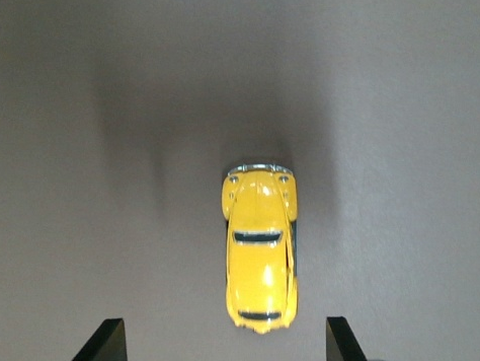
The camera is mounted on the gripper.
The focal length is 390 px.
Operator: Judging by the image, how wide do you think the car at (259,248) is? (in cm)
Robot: 4.0
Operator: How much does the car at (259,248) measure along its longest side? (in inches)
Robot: 4.0
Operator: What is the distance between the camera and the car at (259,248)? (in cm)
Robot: 22.1
